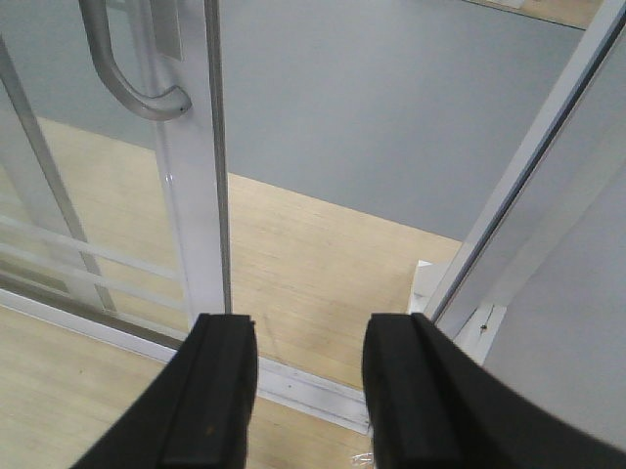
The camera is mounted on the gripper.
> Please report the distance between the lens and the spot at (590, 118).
38.3 cm
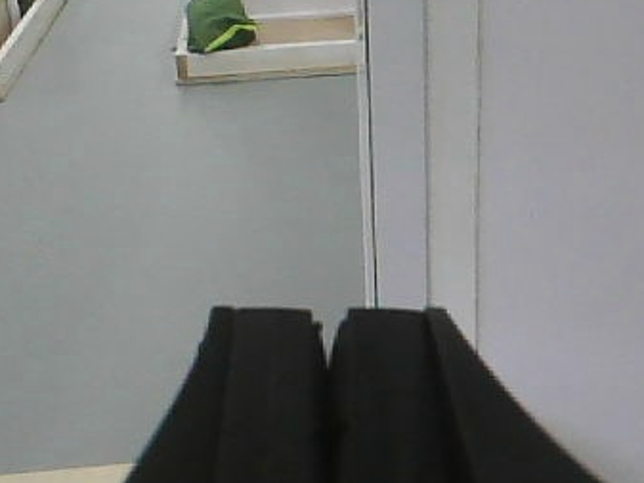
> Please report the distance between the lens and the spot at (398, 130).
52.9 cm
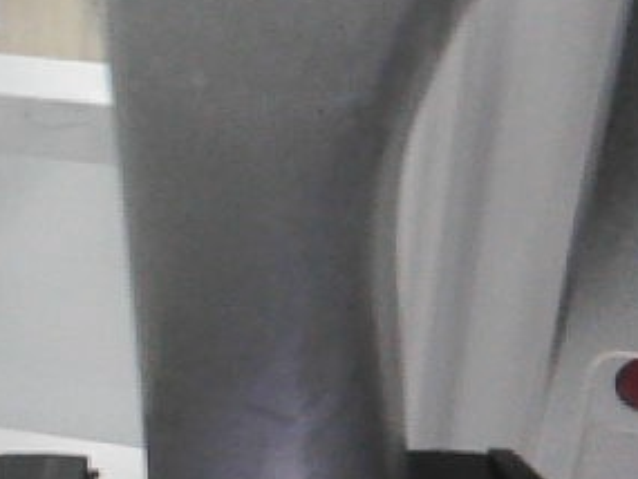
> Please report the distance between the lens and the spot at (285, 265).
8.1 cm
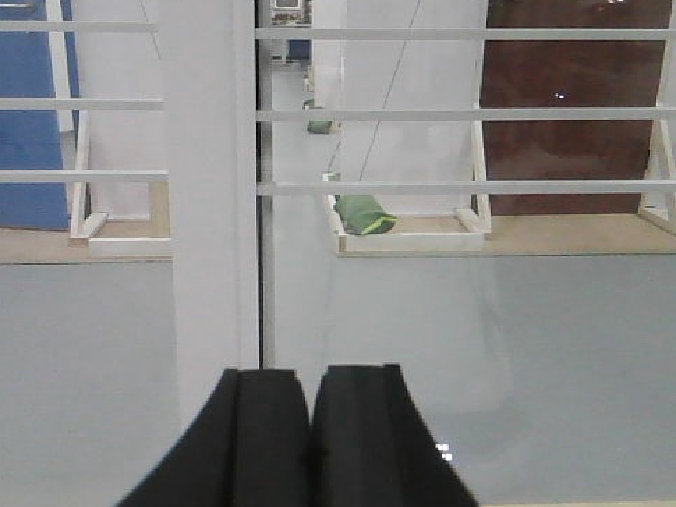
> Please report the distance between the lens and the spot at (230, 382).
10.5 cm
